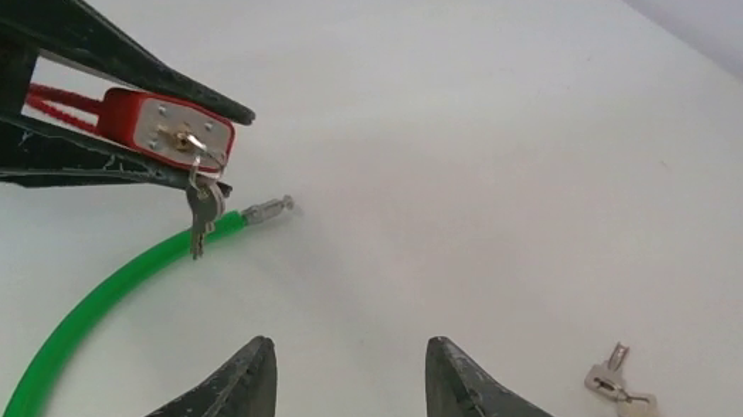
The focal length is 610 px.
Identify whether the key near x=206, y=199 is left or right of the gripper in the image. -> left
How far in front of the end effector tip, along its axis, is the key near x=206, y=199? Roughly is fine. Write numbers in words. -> six centimetres
